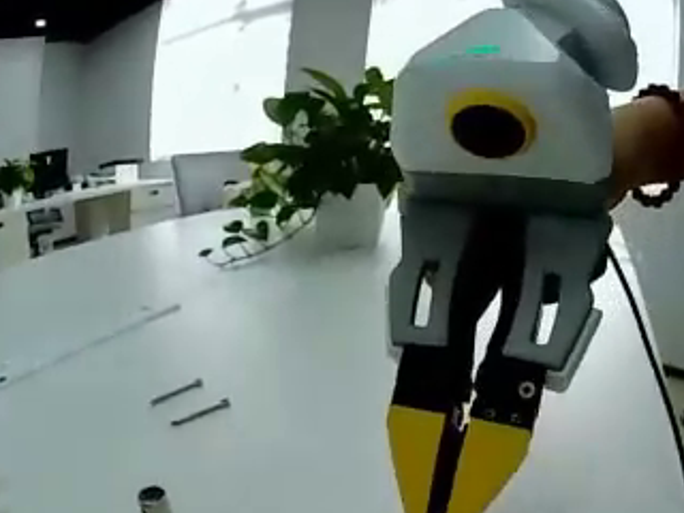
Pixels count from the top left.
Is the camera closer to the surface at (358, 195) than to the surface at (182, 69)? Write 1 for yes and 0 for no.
1
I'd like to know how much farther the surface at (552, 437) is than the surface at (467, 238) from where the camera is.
13.2 cm
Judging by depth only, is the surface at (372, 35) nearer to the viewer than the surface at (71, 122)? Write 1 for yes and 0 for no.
1
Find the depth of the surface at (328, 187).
79.7 cm
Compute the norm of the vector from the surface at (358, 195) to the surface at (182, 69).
377.1 cm
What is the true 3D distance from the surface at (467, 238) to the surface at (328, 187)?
64.9 cm
